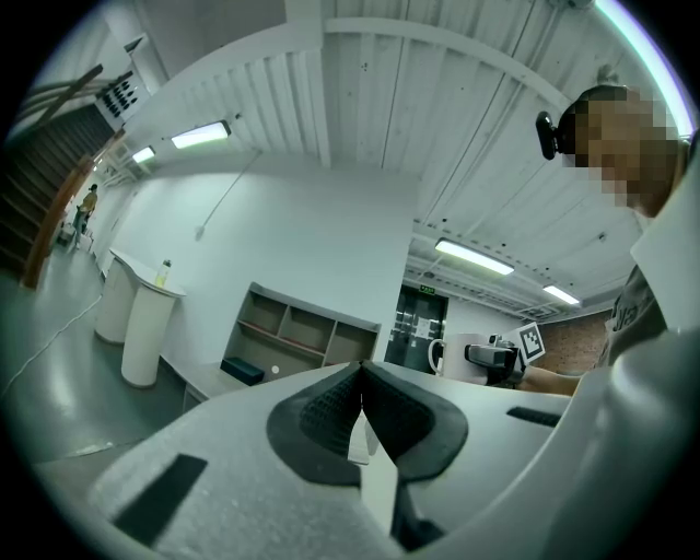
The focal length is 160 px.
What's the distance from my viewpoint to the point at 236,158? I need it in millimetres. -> 1645mm
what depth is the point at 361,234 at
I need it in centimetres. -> 127.3cm
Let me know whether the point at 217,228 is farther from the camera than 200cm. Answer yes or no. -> no
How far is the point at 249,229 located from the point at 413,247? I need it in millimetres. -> 2329mm
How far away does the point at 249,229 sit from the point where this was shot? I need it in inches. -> 50.4in
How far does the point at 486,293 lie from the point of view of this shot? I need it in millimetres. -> 3218mm
